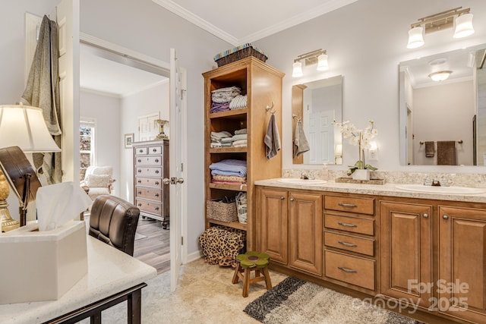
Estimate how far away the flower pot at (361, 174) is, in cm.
227.5
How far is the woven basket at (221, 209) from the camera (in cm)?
280.9
